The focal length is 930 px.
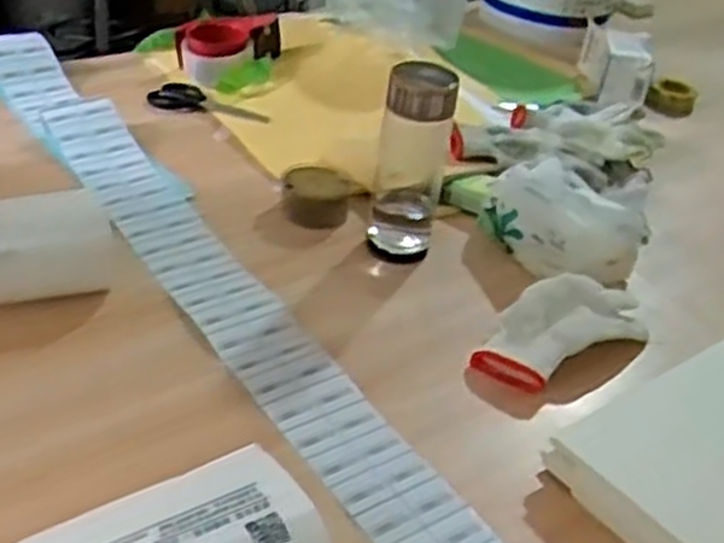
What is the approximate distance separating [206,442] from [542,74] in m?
0.87

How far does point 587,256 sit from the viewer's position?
884 mm

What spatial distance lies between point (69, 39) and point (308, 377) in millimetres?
2157

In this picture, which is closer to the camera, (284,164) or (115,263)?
(115,263)

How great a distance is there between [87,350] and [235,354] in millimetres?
121

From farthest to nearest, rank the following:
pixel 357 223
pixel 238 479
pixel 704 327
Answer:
pixel 357 223 > pixel 704 327 > pixel 238 479

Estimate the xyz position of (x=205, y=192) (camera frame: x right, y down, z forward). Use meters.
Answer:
(-0.169, -0.085, 1.004)

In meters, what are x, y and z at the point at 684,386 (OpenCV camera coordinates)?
(0.310, 0.111, 0.902)

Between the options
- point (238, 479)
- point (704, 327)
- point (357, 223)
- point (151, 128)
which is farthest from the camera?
point (151, 128)

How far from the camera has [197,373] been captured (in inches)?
29.55

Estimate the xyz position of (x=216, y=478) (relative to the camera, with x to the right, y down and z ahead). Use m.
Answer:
(-0.097, 0.138, 0.621)

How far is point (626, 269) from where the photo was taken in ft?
3.05

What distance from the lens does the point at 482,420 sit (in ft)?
2.47

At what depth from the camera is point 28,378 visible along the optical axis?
738 mm

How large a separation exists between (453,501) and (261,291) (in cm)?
27.3

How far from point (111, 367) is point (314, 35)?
679mm

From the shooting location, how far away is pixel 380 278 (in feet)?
2.98

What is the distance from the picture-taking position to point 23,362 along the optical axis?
74.7 centimetres

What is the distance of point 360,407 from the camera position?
2.448ft

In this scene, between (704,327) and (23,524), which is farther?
(704,327)

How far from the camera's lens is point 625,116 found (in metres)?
1.15

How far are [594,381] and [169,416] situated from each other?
1.231 ft

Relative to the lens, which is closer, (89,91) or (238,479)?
(238,479)
